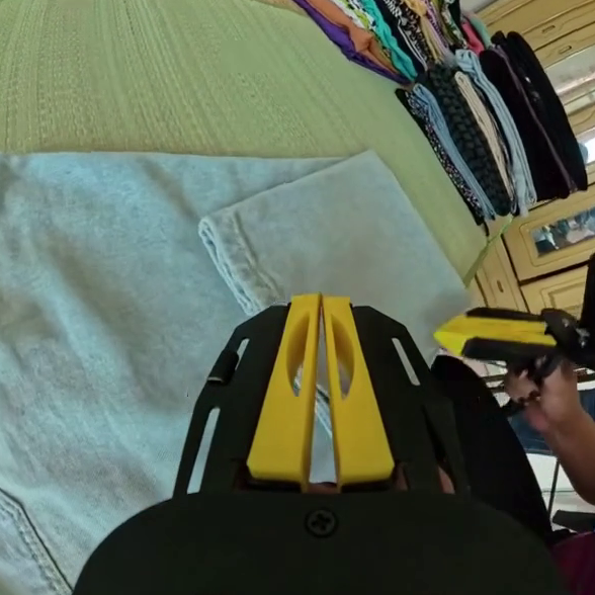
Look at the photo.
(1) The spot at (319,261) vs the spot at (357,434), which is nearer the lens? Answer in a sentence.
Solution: From the camera's viewpoint, the closer of the spot at (319,261) and the spot at (357,434) is the spot at (357,434).
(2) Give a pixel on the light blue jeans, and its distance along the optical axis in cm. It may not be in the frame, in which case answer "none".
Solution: (65,319), 16.3 centimetres
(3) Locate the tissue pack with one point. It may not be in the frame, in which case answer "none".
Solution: none
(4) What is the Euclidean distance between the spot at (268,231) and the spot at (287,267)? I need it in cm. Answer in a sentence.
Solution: The distance from the spot at (268,231) to the spot at (287,267) is 4.3 centimetres.
